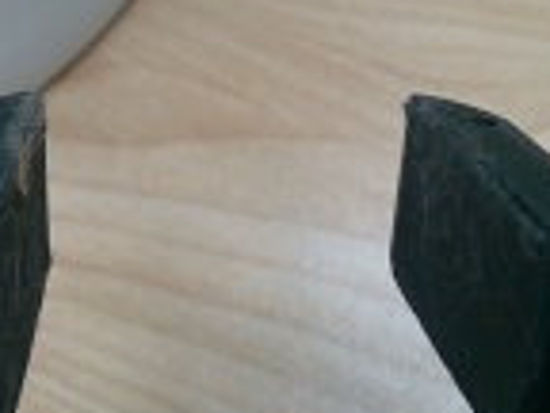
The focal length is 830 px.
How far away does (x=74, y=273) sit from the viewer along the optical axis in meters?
0.17

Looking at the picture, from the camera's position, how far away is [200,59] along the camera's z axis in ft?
0.65

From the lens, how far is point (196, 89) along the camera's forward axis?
192 millimetres

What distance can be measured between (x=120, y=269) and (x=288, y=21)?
76 millimetres

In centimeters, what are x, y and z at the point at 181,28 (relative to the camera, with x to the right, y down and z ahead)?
(-2.3, -4.4, 20.3)

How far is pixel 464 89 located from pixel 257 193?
0.170 ft

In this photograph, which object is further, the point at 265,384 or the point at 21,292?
the point at 265,384

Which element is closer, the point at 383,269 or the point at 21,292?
the point at 21,292

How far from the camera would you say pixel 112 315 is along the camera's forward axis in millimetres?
164

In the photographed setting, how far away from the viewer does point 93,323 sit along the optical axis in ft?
0.54

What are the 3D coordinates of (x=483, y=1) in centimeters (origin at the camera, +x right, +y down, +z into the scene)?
(4.9, -4.9, 20.3)

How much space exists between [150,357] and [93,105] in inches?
2.54

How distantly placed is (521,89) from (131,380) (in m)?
0.10

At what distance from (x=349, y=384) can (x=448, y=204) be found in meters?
0.07

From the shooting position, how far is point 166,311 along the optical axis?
16.4 centimetres

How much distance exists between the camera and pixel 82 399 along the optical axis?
6.11 inches

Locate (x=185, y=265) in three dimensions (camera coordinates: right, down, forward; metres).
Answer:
(-0.019, 0.012, 0.169)

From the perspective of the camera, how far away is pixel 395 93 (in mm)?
190

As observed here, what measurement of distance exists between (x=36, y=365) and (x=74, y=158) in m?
0.05

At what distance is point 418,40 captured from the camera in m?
0.20
